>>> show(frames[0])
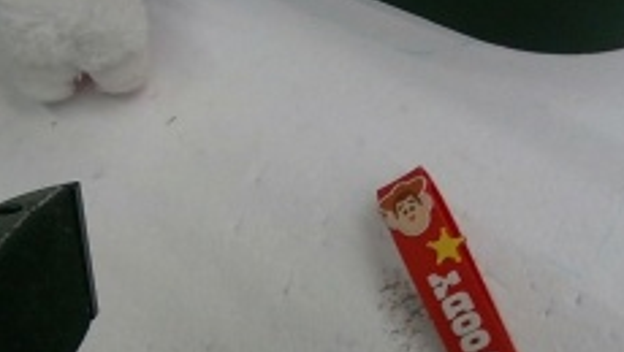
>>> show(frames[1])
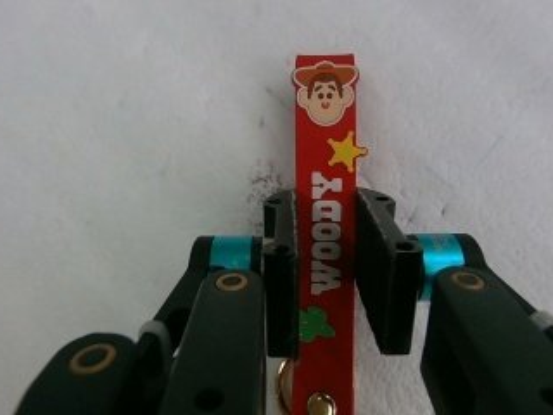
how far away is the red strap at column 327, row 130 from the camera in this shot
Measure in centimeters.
9.1
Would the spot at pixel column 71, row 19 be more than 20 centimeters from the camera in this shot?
no
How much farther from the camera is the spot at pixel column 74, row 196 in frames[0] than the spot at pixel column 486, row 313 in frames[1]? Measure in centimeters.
3.0
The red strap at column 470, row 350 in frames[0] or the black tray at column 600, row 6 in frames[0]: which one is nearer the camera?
red strap
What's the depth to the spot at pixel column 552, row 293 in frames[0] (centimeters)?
17.7
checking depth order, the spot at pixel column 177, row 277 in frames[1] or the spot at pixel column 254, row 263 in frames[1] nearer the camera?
spot at pixel column 254, row 263 in frames[1]
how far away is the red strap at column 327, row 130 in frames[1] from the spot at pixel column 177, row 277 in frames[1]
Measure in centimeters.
6.4
